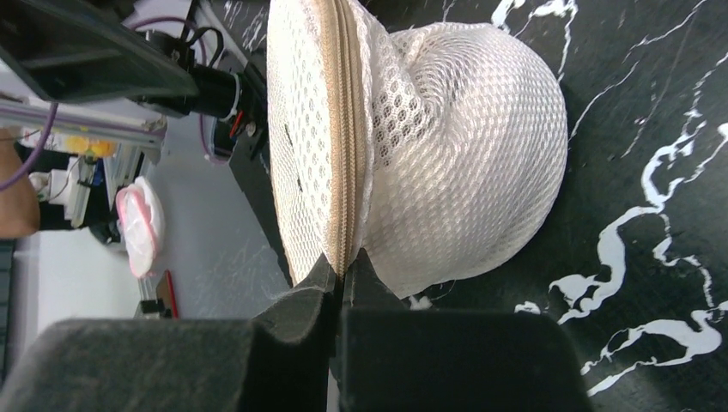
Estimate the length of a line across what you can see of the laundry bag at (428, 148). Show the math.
Real span ~ 16.5 cm
Endpoints: (270, 148), (566, 148)
Span in the image = 566 - 270 = 296 px
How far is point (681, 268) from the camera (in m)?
0.167
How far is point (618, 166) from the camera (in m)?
0.187
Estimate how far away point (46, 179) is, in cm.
122.5
